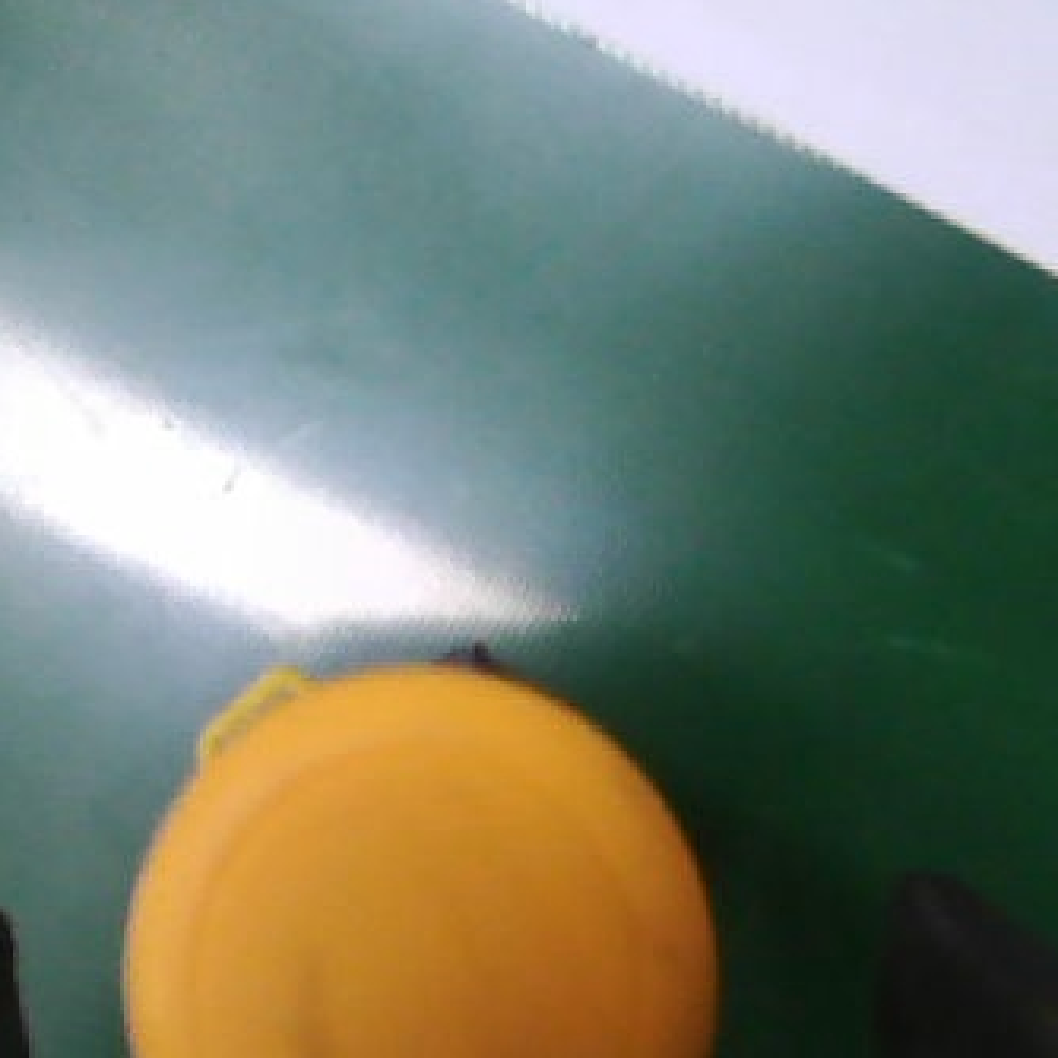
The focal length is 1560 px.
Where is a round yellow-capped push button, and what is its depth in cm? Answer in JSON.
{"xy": [422, 970], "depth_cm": 10.9}
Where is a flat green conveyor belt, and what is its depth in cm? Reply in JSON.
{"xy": [926, 562], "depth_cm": 17.3}
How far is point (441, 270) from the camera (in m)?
0.177
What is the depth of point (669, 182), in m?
0.177
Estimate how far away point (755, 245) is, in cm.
17.6
